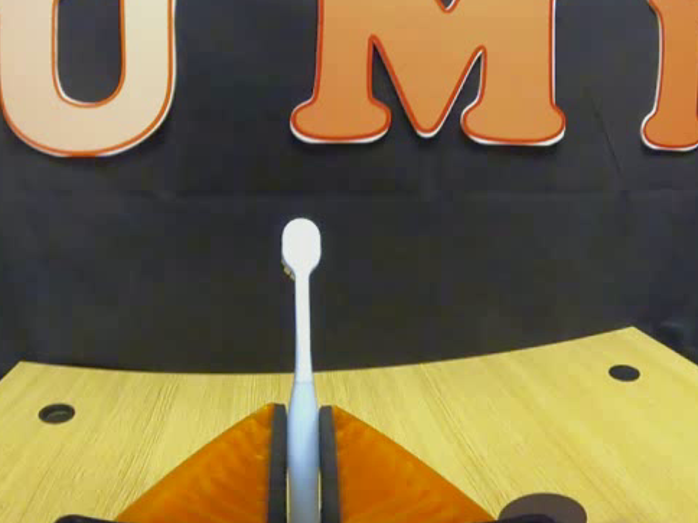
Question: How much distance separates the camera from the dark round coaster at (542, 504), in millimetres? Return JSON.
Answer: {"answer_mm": 408}

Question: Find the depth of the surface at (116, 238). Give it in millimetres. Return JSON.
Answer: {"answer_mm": 555}

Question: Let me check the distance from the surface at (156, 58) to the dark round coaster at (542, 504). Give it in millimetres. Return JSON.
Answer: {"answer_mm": 739}

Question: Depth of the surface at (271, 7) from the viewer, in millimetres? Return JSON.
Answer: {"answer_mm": 468}

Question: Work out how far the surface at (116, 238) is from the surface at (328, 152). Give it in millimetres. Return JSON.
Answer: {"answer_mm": 309}

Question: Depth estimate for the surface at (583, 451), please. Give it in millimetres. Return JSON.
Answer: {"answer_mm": 498}

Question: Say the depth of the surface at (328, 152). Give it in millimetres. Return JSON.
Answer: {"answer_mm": 551}

